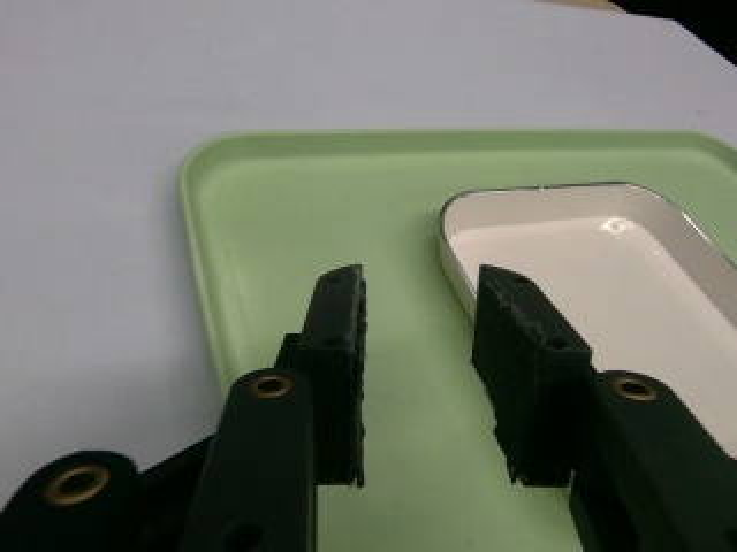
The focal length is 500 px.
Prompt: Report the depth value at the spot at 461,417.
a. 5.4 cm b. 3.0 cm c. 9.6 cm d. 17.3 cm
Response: d

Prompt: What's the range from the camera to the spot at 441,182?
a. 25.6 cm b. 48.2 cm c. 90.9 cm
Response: a

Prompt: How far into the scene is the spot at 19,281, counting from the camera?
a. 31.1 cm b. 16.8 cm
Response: b

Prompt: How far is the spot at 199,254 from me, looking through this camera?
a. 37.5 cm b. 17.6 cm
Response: b

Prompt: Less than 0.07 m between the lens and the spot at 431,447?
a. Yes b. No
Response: b

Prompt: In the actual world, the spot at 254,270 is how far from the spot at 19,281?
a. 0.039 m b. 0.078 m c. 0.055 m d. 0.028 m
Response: b

